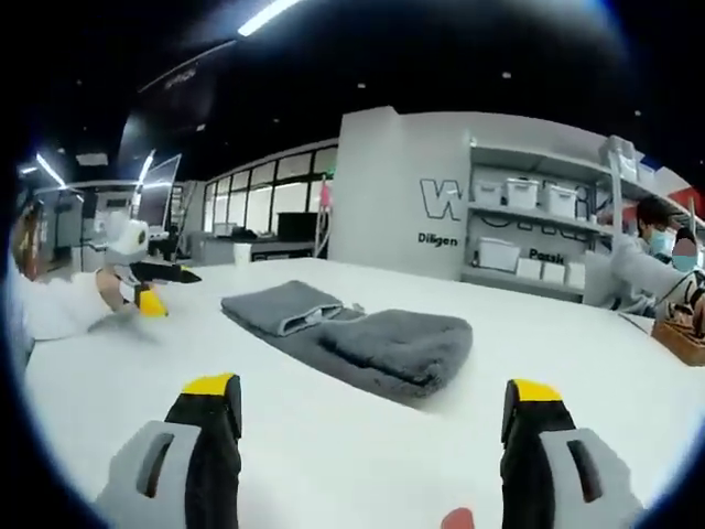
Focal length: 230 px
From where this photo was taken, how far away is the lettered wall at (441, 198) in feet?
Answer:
8.0
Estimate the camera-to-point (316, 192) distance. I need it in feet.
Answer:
12.7
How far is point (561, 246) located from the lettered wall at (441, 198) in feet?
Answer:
4.9
